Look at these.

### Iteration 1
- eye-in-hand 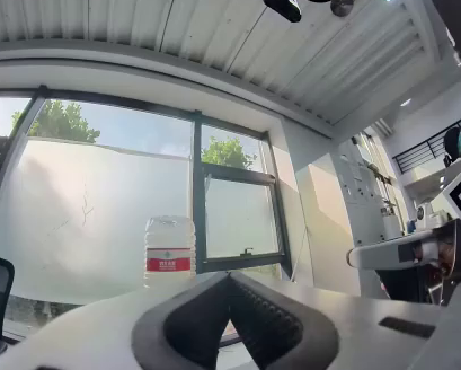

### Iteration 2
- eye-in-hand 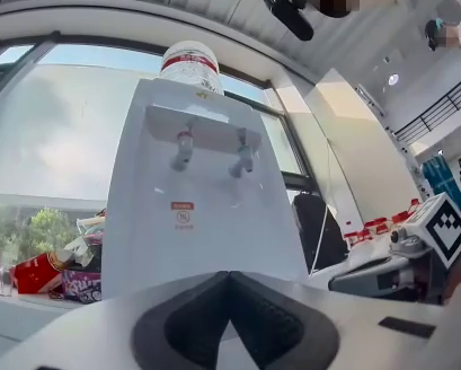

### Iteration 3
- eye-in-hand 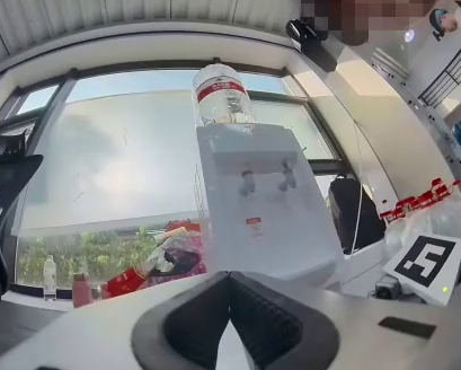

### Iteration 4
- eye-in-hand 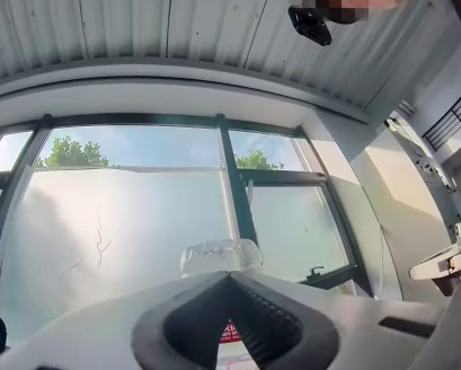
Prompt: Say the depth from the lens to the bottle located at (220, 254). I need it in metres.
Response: I'd say 0.40 m.

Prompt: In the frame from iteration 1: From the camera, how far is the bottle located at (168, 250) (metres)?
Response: Maybe 0.67 m.

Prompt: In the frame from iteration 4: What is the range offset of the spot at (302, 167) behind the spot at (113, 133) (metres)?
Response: by 0.38 m

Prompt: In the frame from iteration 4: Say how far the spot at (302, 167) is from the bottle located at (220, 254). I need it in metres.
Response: That's roughly 1.46 m.

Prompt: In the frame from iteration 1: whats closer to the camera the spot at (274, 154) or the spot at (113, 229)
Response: the spot at (113, 229)

